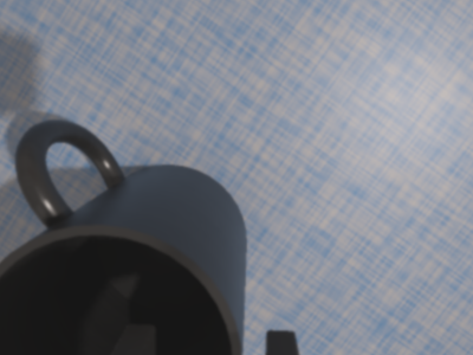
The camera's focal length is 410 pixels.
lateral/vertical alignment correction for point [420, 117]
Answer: 10.3 cm to the right, 6.9 cm up.
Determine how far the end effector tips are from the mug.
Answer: About 11.9 cm.
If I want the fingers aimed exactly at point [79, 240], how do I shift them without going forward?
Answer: 7.2 cm to the left, 0.9 cm up.
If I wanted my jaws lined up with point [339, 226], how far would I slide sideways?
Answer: 6.2 cm to the right.
